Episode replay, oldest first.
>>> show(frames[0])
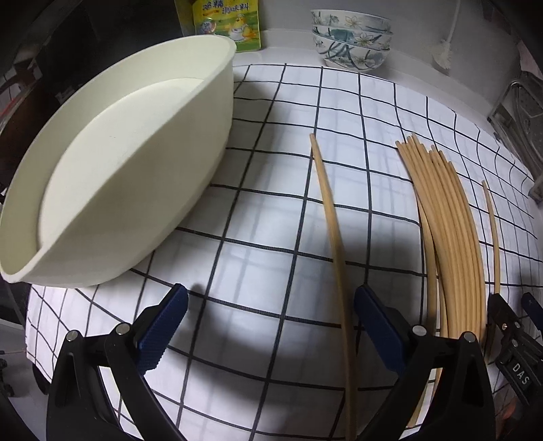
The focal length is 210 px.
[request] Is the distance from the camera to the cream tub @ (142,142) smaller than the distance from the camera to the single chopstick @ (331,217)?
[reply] Yes
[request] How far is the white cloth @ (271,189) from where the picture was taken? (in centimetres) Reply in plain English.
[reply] The distance between the lens and the white cloth @ (271,189) is 14.5 cm.
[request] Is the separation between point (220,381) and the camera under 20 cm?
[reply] Yes
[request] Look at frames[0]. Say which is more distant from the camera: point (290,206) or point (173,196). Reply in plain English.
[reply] Given point (290,206) and point (173,196), the farther one from the lens is point (290,206).
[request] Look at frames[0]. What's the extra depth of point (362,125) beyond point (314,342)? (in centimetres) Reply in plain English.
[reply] With point (314,342) set to zero depth, point (362,125) sits at 7.0 cm.
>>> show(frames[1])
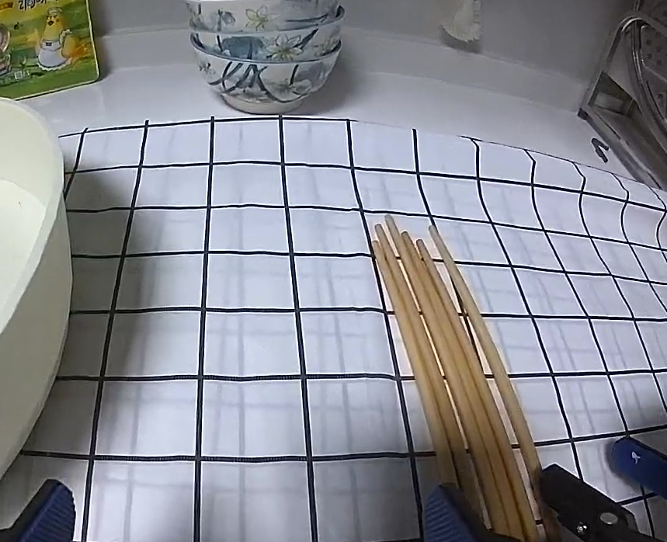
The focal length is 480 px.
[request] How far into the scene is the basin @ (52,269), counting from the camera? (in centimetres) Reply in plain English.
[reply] The basin @ (52,269) appears at a camera distance of 15.3 cm.
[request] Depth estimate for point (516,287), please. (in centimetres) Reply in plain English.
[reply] The image puts point (516,287) at a depth of 28.4 cm.
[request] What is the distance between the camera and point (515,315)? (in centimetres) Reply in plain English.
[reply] From where the picture was taken, point (515,315) is about 26.8 cm away.
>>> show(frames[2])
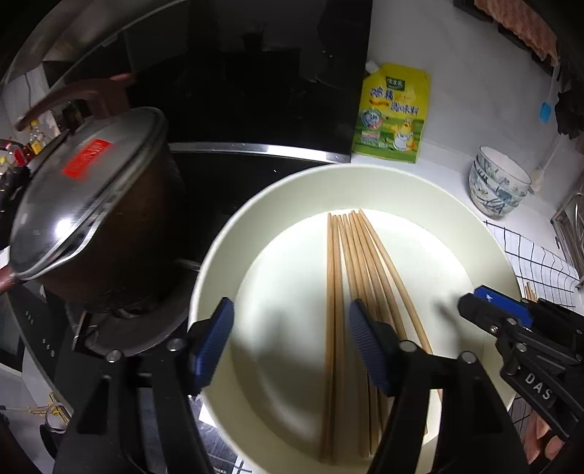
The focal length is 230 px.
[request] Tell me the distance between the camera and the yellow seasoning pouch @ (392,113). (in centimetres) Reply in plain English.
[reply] The yellow seasoning pouch @ (392,113) sits 30.0 cm from the camera.
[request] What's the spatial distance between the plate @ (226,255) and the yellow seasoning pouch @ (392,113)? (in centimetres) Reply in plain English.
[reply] Between the plate @ (226,255) and the yellow seasoning pouch @ (392,113), the distance is 34.3 cm.
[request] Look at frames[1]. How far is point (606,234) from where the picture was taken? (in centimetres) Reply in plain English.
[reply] Along the camera's viewing axis, point (606,234) is 34.6 cm out.
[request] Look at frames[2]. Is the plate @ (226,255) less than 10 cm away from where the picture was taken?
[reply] No
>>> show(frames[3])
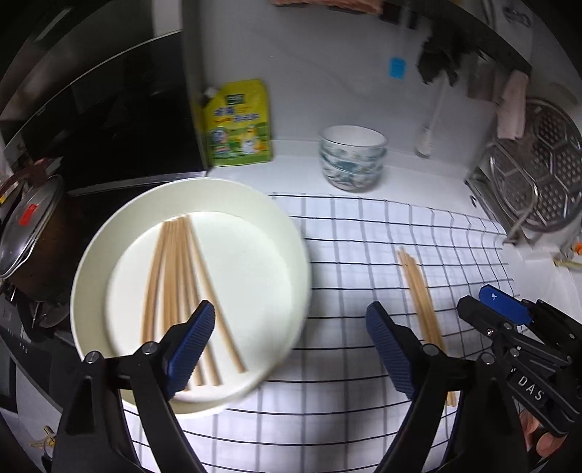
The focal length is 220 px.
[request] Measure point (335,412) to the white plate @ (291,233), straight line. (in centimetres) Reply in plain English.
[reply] The direct distance between point (335,412) and the white plate @ (291,233) works out to 20.8 cm.
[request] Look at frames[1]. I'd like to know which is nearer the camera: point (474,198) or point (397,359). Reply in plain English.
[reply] Between point (474,198) and point (397,359), the lens is nearest to point (397,359).
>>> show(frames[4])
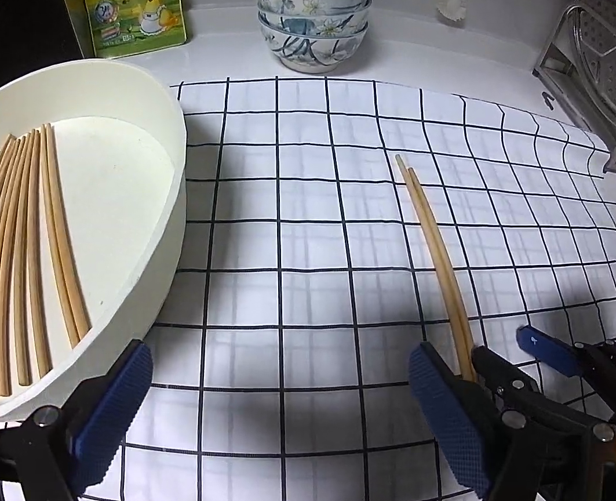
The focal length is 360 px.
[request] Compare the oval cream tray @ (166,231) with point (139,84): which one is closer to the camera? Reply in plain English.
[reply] Measured from the camera, the closer of the oval cream tray @ (166,231) and point (139,84) is the oval cream tray @ (166,231).
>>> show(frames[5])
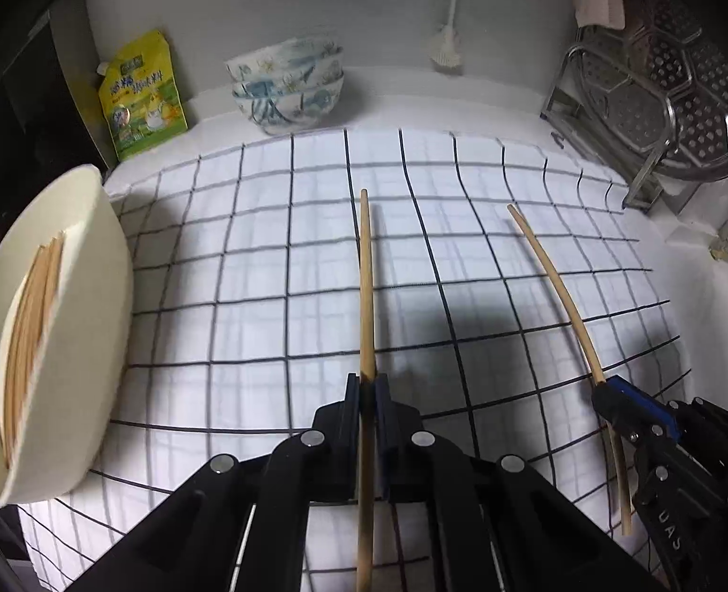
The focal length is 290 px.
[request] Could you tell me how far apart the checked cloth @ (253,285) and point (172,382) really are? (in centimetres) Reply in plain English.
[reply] The Euclidean distance from the checked cloth @ (253,285) to point (172,382) measures 8.0 cm.
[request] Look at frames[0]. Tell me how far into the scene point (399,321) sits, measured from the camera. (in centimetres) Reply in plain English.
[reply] Looking through the camera, point (399,321) is about 7.1 cm away.
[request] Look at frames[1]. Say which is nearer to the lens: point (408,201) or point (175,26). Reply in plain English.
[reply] Of point (408,201) and point (175,26), the one in front from the camera's view is point (408,201).
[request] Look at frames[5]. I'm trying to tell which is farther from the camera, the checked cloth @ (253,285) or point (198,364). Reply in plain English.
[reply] From the camera's viewpoint, the farther of the checked cloth @ (253,285) and point (198,364) is the checked cloth @ (253,285).
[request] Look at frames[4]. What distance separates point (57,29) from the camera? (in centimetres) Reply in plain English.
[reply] From the lens, point (57,29) is about 28.0 cm away.
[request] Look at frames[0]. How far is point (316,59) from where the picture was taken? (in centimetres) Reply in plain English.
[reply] Relative to the camera, point (316,59) sits at a depth of 25.4 cm.
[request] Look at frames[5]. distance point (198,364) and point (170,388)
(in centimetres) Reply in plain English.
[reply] The distance of point (198,364) from point (170,388) is about 2.6 cm.
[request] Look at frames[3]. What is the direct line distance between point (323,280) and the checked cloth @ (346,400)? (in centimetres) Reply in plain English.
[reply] The distance of point (323,280) from the checked cloth @ (346,400) is about 15.6 cm.
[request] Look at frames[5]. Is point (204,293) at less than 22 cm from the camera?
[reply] Yes
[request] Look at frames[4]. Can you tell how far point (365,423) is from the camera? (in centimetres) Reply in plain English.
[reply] The distance between the lens and point (365,423) is 19.0 cm.
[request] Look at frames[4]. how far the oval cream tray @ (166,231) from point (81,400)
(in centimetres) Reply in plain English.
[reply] The oval cream tray @ (166,231) and point (81,400) are 9.4 cm apart.
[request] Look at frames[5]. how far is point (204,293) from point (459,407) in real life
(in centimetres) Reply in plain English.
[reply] In the real scene, point (459,407) and point (204,293) are separated by 17.0 cm, point to point.
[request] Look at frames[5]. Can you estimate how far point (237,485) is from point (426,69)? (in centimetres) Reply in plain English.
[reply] The actual distance between point (426,69) and point (237,485) is close to 45.2 cm.
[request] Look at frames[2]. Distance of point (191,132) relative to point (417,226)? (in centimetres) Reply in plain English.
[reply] The vector from point (417,226) to point (191,132) has a length of 40.8 cm.
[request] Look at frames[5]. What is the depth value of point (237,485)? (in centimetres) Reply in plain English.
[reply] The camera depth at point (237,485) is 5.7 cm.
